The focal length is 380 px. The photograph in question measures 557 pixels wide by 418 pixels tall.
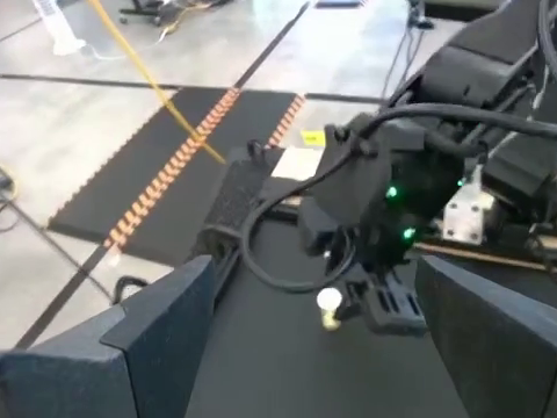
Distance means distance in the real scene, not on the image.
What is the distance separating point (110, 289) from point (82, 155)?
1.14 metres

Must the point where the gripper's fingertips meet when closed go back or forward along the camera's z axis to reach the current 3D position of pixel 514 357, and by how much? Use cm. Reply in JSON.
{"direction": "back", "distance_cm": 4.3}

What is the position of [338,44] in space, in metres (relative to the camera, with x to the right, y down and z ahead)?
(0.468, -1.287, 2.950)

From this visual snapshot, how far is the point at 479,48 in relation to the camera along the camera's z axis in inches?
10.56

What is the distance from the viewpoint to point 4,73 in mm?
3574

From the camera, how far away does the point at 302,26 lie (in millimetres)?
3284

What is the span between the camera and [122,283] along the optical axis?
4.332 ft

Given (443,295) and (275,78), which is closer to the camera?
(443,295)

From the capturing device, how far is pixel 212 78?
9.345 ft

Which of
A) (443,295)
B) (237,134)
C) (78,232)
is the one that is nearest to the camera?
(443,295)

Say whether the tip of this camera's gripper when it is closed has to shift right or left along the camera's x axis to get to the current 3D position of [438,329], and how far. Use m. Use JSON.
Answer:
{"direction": "right", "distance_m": 0.030}

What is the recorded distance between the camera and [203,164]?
2.11 m

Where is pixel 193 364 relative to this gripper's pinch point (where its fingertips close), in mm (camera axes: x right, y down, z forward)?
(-31, 17, -19)

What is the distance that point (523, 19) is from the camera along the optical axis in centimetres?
26.3

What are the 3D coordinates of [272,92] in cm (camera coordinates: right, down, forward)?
(-4.4, -80.0, 258.9)

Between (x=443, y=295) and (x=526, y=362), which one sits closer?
(x=526, y=362)

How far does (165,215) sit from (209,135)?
26.70 inches

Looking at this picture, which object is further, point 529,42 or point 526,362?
point 529,42

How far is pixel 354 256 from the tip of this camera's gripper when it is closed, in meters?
0.22

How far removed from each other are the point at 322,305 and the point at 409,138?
0.830 feet

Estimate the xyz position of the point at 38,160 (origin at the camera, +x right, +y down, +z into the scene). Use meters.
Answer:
(-1.550, -0.311, 2.418)

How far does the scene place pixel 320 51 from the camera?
9.522ft

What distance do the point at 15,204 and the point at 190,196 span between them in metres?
1.08

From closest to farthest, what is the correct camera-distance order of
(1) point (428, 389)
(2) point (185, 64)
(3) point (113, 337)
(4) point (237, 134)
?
(3) point (113, 337), (1) point (428, 389), (4) point (237, 134), (2) point (185, 64)

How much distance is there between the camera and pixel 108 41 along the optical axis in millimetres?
3729

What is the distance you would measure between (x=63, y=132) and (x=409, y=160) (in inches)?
113.91

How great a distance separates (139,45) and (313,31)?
1.64m
